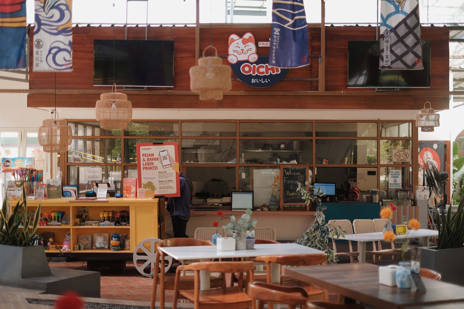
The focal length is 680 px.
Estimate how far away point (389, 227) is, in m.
8.532
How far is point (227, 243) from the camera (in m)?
5.494
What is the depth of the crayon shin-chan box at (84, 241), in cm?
1007.0
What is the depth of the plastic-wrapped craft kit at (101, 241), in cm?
975.0
